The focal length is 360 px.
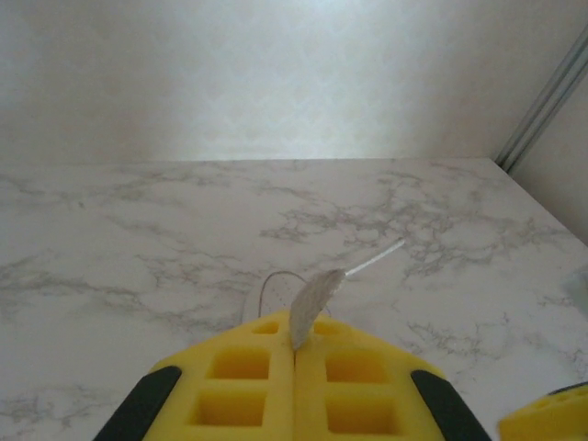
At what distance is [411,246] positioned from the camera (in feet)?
1.710

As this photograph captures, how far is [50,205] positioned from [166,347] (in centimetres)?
25.2

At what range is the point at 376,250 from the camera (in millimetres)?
503

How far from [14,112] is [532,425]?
23.22 inches

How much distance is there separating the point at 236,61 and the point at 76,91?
204 millimetres

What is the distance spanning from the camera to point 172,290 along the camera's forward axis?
395mm

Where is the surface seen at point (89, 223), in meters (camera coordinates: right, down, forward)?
(-0.250, 0.006, 0.440)

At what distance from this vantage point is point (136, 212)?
0.467m

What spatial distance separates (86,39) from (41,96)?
0.313ft

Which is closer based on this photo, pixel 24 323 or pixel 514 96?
pixel 24 323

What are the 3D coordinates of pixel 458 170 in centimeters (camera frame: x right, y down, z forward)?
(33.0, -9.7, 71.1)

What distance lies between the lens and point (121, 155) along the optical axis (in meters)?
0.526

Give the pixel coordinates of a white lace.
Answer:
[314,294]

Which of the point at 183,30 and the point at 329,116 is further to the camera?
the point at 329,116

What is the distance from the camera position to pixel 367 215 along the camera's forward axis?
0.555 meters

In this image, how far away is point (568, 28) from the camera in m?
0.596

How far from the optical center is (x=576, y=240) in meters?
0.615

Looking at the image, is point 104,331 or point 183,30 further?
point 183,30
